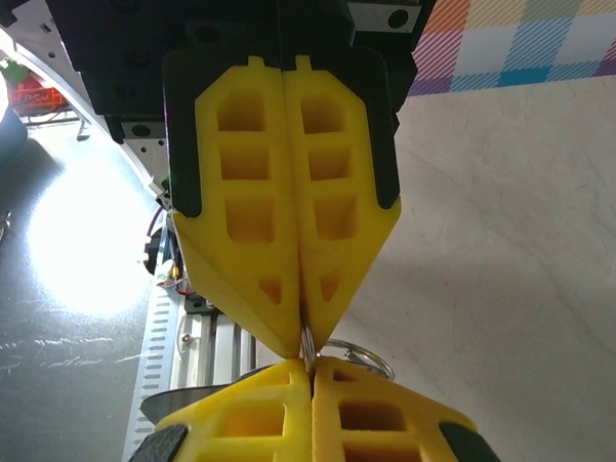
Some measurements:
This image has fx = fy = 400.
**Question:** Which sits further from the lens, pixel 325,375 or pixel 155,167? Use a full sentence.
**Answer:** Of pixel 155,167 and pixel 325,375, the one with the larger depth is pixel 155,167.

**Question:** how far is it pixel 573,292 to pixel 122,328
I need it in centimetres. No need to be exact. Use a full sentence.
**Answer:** In the real scene, pixel 573,292 and pixel 122,328 are separated by 53cm, point to point.

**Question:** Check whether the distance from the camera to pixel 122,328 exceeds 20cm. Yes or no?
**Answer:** Yes.

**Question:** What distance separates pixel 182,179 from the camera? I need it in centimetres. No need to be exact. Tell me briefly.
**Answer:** Pixel 182,179 sits 8cm from the camera.

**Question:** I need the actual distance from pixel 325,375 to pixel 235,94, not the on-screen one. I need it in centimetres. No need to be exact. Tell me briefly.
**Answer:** Measured in 3D, the distance from pixel 325,375 to pixel 235,94 is 6cm.

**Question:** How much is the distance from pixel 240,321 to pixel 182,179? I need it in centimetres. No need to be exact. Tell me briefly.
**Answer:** Pixel 240,321 and pixel 182,179 sit about 3cm from each other.

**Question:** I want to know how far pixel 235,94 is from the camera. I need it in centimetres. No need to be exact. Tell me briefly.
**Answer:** Judging by eye, pixel 235,94 is 9cm from the camera.

